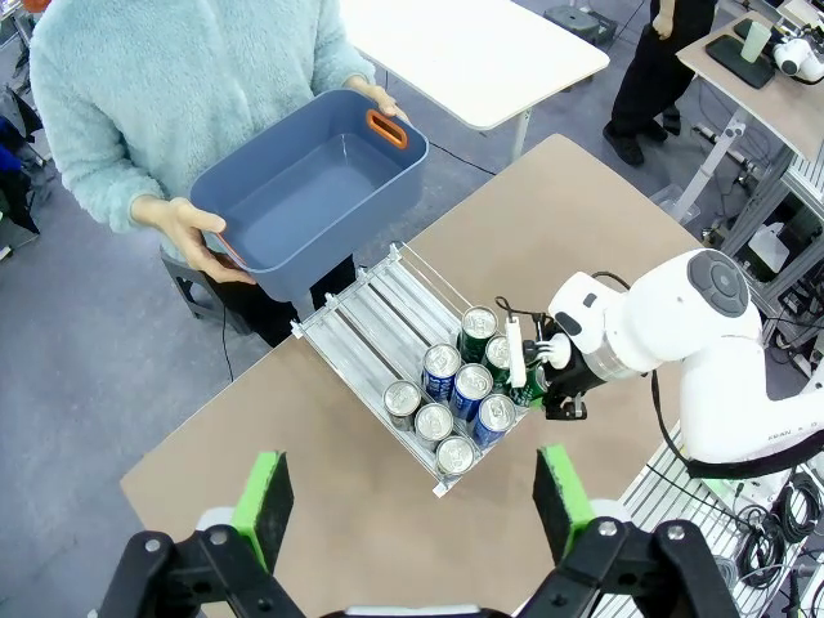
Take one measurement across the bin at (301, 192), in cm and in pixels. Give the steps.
Real size ≈ 29.6 cm
Edge pixels: (231, 251), (398, 119)
Size in the image = √((398 - 231)² + (251 - 119)²) = 213 px
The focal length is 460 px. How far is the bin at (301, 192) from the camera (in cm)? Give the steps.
Distance = focal length · real size / size in the image = 460 · 29.6 / 213 = 63.9 cm
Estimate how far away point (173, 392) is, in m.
1.628
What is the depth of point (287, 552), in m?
0.642
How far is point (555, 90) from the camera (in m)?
1.099
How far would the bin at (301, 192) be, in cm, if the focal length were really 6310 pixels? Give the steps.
Distance = focal length · real size / size in the image = 6310 · 29.6 / 213 = 876.9 cm
